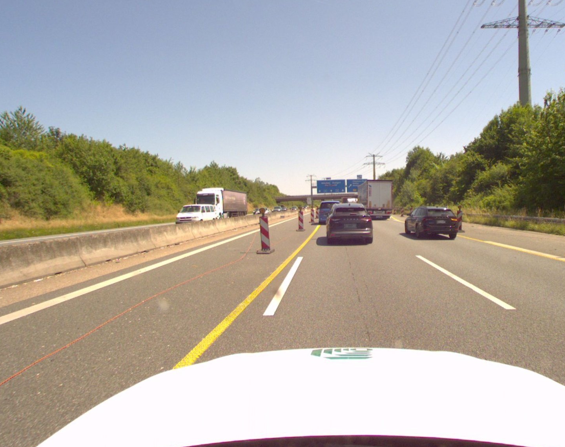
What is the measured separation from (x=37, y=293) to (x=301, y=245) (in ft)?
28.5

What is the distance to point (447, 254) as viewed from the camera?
1106cm

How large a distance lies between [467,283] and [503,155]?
42.1 meters

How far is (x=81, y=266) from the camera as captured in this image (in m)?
10.7

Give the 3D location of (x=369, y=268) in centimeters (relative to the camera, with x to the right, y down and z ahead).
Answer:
(214, 105, 901)

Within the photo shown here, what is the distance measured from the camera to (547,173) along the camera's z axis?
23838 mm

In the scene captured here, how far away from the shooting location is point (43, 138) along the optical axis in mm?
54886

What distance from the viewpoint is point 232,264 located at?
1050 cm

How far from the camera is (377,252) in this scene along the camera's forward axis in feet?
39.6

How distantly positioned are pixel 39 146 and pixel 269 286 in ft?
170

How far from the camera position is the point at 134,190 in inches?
2382

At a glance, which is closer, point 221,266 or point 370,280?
point 370,280

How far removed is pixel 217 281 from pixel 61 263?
4426mm

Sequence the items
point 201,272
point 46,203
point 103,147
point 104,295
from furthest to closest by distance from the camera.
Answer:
1. point 103,147
2. point 46,203
3. point 201,272
4. point 104,295

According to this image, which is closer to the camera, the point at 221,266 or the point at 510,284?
the point at 510,284

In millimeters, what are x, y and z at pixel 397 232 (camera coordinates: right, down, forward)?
(6515, 493, 20536)

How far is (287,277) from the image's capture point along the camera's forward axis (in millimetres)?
8240

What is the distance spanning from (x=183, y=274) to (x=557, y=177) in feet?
85.4

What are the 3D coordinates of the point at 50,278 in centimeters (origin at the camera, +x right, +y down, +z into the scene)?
(-506, 118, 945)

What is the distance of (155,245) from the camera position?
48.8 ft

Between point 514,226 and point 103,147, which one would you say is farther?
point 103,147

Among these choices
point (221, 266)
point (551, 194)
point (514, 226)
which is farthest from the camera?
point (551, 194)

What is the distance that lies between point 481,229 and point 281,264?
54.2ft
